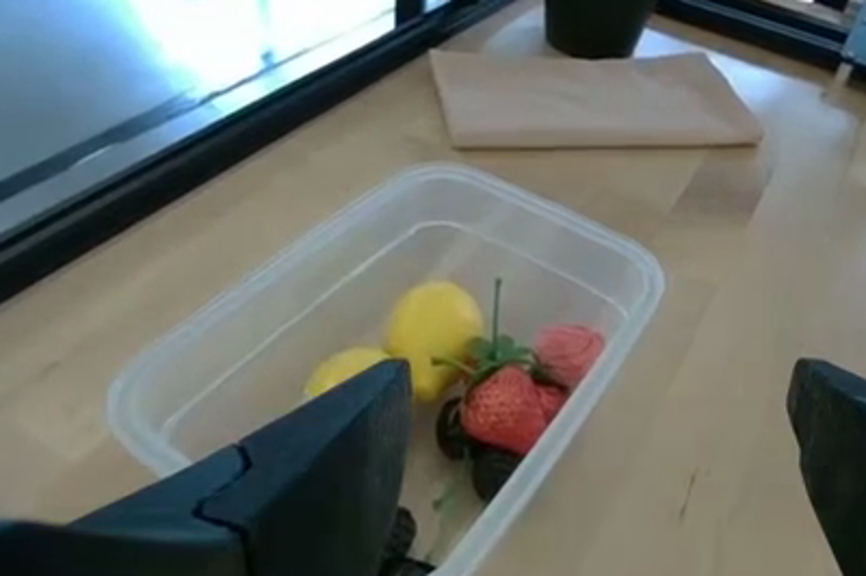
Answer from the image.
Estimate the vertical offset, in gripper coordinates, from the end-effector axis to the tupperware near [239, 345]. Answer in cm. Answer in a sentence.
Move the gripper 4.8 centimeters down.
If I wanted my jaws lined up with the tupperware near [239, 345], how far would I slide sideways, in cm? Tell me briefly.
Approximately 10.7 centimeters left.
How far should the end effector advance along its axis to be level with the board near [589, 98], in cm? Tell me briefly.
Around 43.8 centimeters to go.
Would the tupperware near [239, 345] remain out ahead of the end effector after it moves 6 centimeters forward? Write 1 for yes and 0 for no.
1
